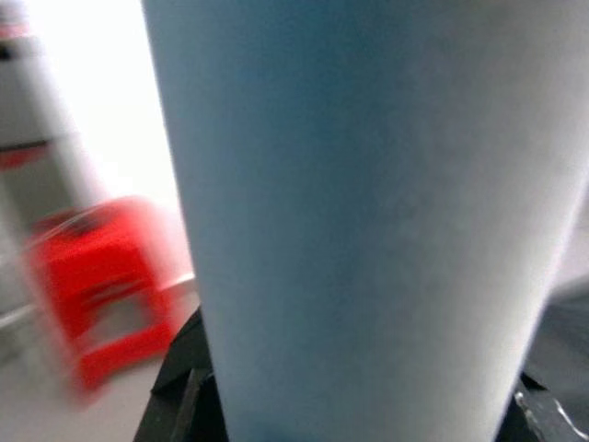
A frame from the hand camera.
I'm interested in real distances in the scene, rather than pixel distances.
How far apart, point to point, are the point at column 475, row 311 and the point at column 354, row 370?
1.8 cm
How far into the scene is the point at column 188, row 147, counting from the camera?
(A) 8.5 cm (B) 4.5 cm
(B)
Where along the depth axis is the point at column 328, row 114, counting from the camera?
(A) 7.6 cm (B) 3.7 cm (C) 10.8 cm (D) 5.3 cm
(B)
Let me know the depth of the point at column 421, row 377.
(A) 5.3 cm (B) 8.0 cm (C) 12.0 cm
(A)
